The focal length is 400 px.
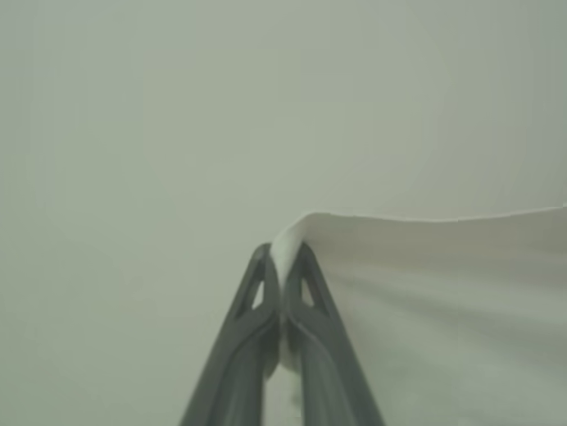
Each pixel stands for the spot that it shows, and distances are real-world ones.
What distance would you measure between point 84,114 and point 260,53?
7.26 inches

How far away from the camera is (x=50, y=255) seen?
0.412 meters

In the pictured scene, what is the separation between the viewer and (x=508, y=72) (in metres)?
0.399

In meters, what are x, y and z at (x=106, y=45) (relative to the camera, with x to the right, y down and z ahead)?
(-0.171, -0.163, 0.399)

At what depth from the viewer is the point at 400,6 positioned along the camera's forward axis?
0.407m

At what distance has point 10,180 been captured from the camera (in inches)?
15.20

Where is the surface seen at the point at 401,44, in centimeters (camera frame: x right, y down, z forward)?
(12.0, -17.0, 40.5)

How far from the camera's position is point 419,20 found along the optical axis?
0.406 metres

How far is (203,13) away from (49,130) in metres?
0.188

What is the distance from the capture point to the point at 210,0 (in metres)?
0.405

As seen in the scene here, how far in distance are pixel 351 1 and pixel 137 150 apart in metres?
0.260

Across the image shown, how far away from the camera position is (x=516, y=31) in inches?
15.69

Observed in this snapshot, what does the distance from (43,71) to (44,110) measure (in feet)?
0.121

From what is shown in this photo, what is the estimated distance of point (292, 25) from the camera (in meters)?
0.403

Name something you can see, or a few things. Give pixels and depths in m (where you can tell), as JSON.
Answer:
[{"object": "white sleeve", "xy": [497, 330]}, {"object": "plain pale wall", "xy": [23, 109], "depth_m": 0.404}]
